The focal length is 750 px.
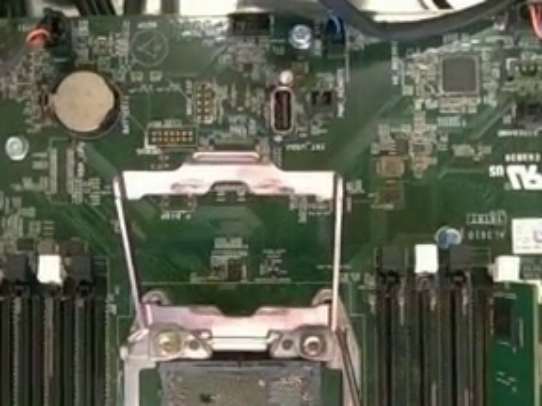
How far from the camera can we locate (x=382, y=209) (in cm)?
24.2

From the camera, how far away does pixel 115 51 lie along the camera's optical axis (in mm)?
249

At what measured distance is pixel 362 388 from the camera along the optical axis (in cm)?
23.6

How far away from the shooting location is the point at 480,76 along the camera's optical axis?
9.60 inches

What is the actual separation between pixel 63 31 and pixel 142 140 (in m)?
0.042

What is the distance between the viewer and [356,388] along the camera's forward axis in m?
0.236

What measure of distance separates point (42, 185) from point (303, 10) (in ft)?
0.343

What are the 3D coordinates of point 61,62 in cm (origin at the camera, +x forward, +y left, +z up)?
(24.9, 7.0, 4.6)

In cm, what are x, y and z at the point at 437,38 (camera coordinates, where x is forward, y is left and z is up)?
(24.5, -5.5, 5.4)

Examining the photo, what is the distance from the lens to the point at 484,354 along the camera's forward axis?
0.231 m

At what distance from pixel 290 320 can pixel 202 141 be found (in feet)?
0.212

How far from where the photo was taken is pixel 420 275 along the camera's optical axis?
230 millimetres

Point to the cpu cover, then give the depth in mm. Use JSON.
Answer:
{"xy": [230, 181], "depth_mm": 243}

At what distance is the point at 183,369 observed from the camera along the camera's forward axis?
9.34 inches

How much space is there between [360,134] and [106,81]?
84 millimetres
